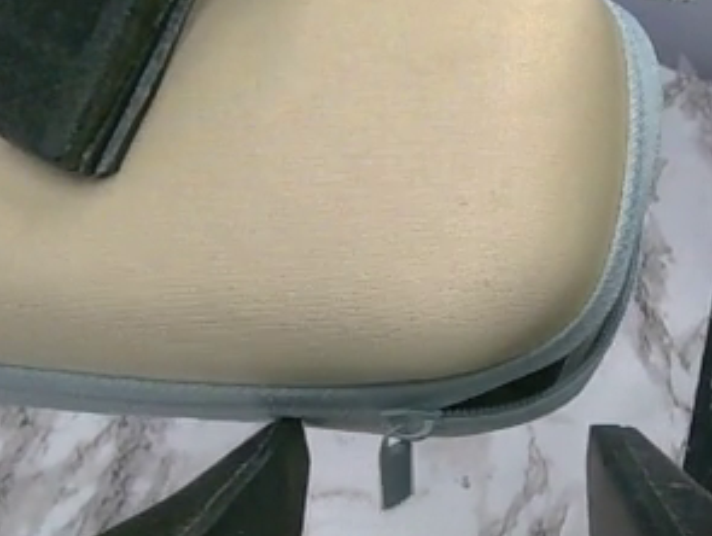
Tell which is farther away: point (97, 356) or point (510, 532). Answer in a sentence.

Measured from the camera, the farther of point (97, 356) and point (510, 532) is point (510, 532).

Point (329, 78) and point (677, 455): which of them is farther from the lens? Answer in a sentence.

Between point (329, 78) and point (677, 455), the object deeper in the scene is point (677, 455).

In this picture, how far from the camera is point (223, 271)? Answer in a sentence.

Seen from the camera, point (223, 271) lies at a depth of 4.7 inches.

